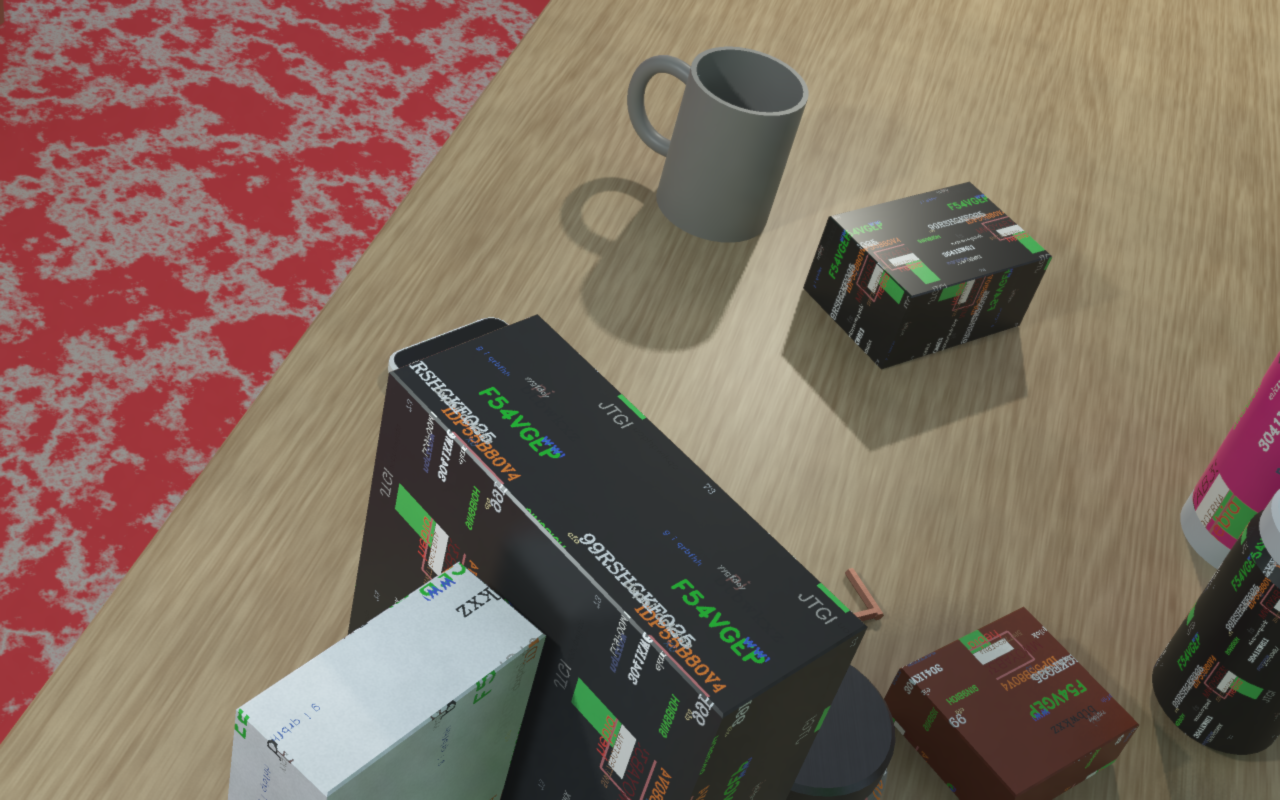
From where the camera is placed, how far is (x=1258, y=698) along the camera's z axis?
736 millimetres

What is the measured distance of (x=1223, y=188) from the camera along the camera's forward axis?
1135 millimetres

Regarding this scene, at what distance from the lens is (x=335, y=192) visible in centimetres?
210.1

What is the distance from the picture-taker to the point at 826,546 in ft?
2.662

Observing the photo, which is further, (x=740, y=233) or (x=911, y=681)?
(x=740, y=233)

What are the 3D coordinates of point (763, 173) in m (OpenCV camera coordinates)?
(0.068, -0.125, 0.944)

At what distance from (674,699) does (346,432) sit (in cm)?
35.6

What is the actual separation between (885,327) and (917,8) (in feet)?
1.343

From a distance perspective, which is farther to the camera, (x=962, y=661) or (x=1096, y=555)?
(x=1096, y=555)

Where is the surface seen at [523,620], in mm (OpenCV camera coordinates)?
(-35, 66, 514)

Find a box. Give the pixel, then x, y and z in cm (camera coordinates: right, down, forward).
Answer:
(607, 576), at (-0.9, 5.1, 49.4)

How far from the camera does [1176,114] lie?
119.5 cm

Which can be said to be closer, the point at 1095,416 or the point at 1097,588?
the point at 1097,588

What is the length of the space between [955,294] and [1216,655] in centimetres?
25.0

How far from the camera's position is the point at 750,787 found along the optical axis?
526 mm

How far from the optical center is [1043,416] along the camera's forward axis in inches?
36.15

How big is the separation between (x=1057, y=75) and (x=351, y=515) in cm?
66.8

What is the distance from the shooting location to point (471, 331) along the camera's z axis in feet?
2.809
